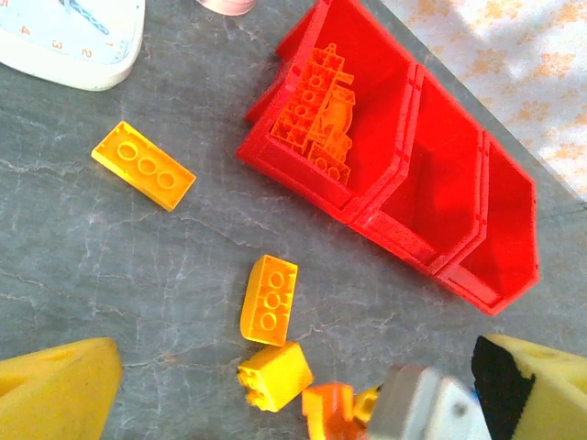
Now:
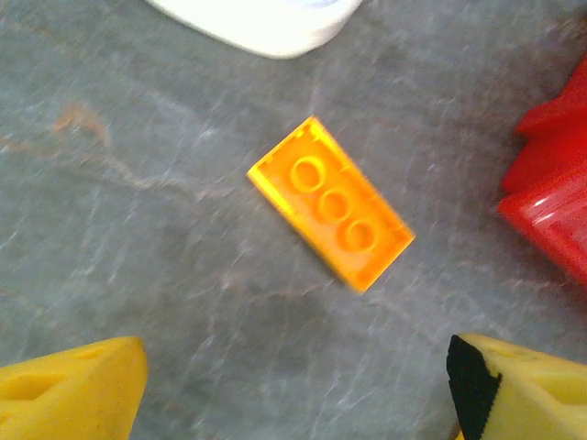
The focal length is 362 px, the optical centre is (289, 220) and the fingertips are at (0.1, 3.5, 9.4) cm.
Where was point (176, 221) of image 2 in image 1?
[50, 188]
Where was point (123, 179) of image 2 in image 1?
[7, 168]
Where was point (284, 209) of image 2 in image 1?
[118, 171]
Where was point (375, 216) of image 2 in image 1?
[172, 169]
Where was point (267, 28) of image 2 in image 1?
[85, 75]
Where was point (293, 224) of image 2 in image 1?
[126, 180]
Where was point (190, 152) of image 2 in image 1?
[50, 149]
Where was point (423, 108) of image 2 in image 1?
[190, 112]
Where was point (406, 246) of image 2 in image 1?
[193, 182]
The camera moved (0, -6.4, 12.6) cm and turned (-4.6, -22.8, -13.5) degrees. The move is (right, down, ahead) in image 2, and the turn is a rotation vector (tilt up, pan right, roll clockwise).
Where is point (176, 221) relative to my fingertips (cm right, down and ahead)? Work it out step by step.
Match in image 1: (50, 188)
Lens distortion: small
Corrected for the turn = (50, 188) rotated by (4.6, 22.8, 13.5) degrees = (233, 133)
Shift in y = 133 − 221 = -88 px
Pixels from centre = 133 − 220 = -87 px
Depth = (focal length × move down − pixels from centre × move ahead) / shift = (362 × (-6.4) − (-87) × 12.6) / (-88) = (-2316.8 − (-1096.2)) / (-88) = -1220.6 / (-88) = 13.9 cm
Right of the camera = (x − centre x) × depth / focal length = (176 − 289) × 13.9 / 362 = -4.3 cm
Down from the camera = (y − centre y) × depth / focal length = (221 − 220) × 13.9 / 362 = 0.0 cm
Offset = (right, down, depth) − fingertips = (-4.3, 0.0, 13.9) − (0.1, 3.5, 9.4) = (-4.4, -3.5, 4.5) cm
Would closing now pinch that exact spot? no
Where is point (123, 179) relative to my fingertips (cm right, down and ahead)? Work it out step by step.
Match in image 1: (7, 168)
Lens distortion: small
Corrected for the turn = (7, 168) rotated by (4.6, 22.8, 13.5) degrees = (206, 111)
Shift in x = 206 − 123 = 83 px
Pixels from centre = 206 − 289 = -83 px
Depth = (focal length × move right − pixels from centre × move ahead) / shift = (362 × 0 − (-83) × 12.6) / 83 = (0 − (-1045.8)) / 83 = 1045.8 / 83 = 12.6 cm
Right of the camera = (x − centre x) × depth / focal length = (123 − 289) × 12.6 / 362 = -5.8 cm
Down from the camera = (y − centre y) × depth / focal length = (179 − 220) × 12.6 / 362 = -1.4 cm
Offset = (right, down, depth) − fingertips = (-5.8, -1.4, 12.6) − (0.1, 3.5, 9.4) = (-5.9, -4.9, 3.2) cm
Would closing now pinch that exact spot? no
